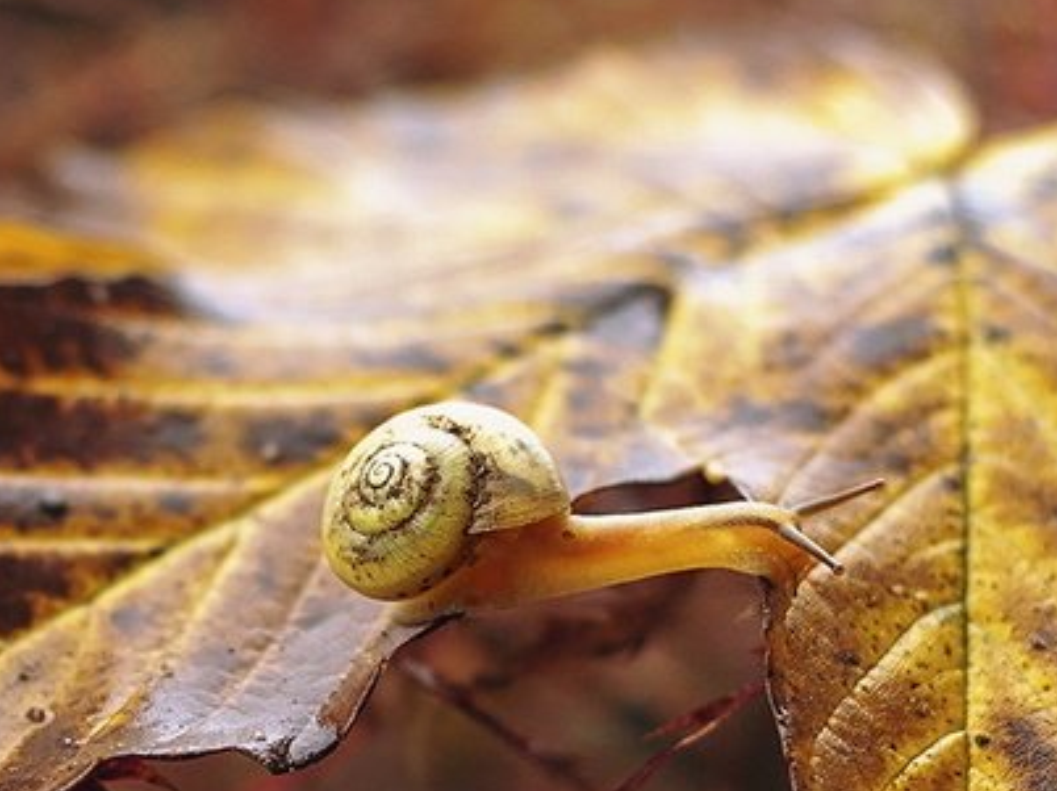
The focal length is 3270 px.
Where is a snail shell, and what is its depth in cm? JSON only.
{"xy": [432, 495], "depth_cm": 17.3}
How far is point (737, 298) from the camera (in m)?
0.201
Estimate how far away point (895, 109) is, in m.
0.225
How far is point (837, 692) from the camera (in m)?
0.170
